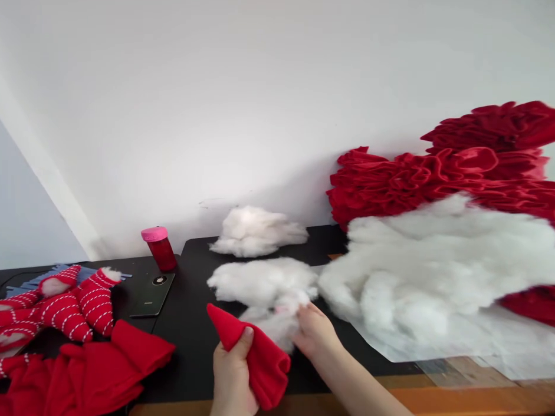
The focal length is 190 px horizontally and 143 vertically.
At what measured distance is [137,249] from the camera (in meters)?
0.758

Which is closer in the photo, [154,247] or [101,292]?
[101,292]

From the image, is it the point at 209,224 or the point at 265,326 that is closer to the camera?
the point at 265,326

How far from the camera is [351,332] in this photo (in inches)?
15.47

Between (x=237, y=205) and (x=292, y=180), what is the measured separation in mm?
274

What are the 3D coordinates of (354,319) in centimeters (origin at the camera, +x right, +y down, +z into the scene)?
(13.2, 27.4, 40.4)

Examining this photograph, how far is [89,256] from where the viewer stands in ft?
1.747

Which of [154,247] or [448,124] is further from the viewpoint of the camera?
[448,124]

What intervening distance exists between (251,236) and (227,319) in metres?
0.333

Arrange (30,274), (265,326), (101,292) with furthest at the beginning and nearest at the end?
(30,274), (101,292), (265,326)

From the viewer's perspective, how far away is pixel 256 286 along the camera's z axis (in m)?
0.407

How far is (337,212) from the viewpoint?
2.388ft

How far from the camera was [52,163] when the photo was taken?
0.452 metres

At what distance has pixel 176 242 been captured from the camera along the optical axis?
2.257ft

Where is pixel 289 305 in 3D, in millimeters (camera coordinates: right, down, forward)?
(16, 216, 331)

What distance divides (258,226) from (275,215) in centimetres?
7.5

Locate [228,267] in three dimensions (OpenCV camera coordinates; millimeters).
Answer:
(-129, 215, 486)

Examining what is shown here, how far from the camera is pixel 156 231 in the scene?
1.526ft

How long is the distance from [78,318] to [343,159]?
92.4 centimetres

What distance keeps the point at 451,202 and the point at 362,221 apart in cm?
15.6

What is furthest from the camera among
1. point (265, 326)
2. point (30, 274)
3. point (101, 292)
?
point (30, 274)

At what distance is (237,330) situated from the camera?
11.09 inches

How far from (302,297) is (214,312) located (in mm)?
159
